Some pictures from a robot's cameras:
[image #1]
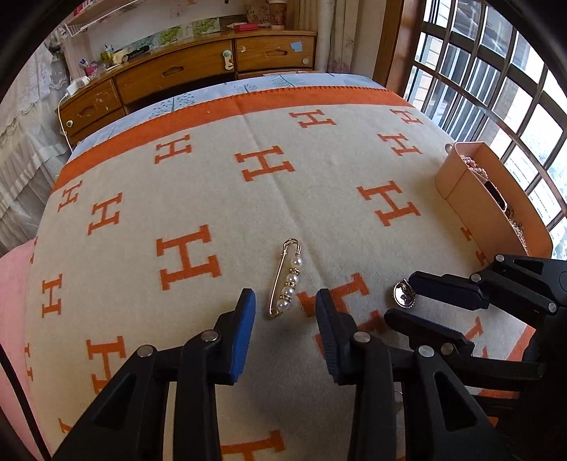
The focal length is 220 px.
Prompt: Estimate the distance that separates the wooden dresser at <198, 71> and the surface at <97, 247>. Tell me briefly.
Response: Looks like 83.5 centimeters.

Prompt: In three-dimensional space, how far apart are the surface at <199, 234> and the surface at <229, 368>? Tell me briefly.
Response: 11.3 centimeters or so.

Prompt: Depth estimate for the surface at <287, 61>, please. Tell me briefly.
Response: Looks like 68.0 centimeters.

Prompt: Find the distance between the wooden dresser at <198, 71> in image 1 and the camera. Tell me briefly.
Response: It's about 61.9 centimeters away.

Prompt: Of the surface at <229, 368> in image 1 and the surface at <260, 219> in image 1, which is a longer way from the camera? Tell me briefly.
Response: I'd go with the surface at <260, 219> in image 1.

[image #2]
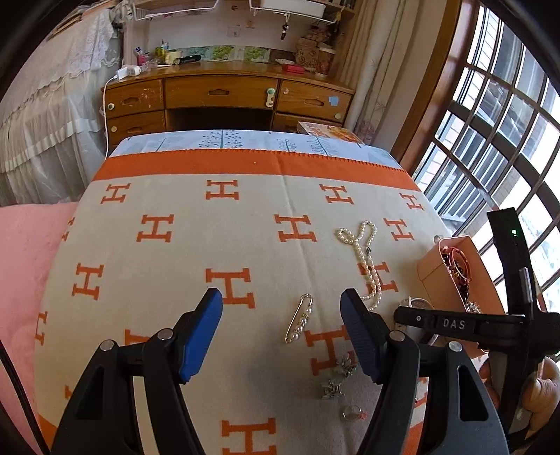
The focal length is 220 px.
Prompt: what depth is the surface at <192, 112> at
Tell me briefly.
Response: 82.8 centimeters, roughly.

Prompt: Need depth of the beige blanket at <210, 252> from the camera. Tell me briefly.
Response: Its depth is about 22.7 centimeters.

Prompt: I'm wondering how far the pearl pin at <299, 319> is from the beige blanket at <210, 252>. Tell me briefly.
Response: Roughly 11.7 centimeters.

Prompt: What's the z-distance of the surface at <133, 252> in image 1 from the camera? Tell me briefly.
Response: Around 14.7 centimeters.

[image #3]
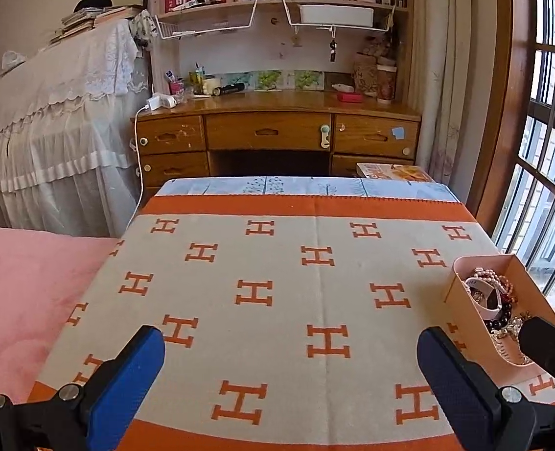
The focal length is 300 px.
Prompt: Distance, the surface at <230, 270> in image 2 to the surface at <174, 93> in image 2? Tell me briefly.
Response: Just about 90.4 centimeters.

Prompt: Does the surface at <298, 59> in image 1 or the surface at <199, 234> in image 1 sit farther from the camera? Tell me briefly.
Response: It would be the surface at <298, 59> in image 1.

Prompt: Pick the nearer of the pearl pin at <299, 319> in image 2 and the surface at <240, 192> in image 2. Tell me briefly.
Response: The pearl pin at <299, 319> in image 2 is nearer the lens.

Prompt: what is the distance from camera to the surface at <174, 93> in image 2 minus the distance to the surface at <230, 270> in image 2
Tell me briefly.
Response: My estimate is 47.8 centimeters.

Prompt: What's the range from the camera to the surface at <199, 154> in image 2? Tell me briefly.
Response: 33.8 centimeters from the camera.

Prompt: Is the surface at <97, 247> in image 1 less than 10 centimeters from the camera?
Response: nope

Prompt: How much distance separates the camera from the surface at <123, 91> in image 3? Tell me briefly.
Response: About 117.2 centimeters.

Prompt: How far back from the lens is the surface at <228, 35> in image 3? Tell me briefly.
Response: The depth is 137.1 centimeters.

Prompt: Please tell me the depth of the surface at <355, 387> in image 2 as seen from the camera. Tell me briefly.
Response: Depth: 15.7 centimeters.

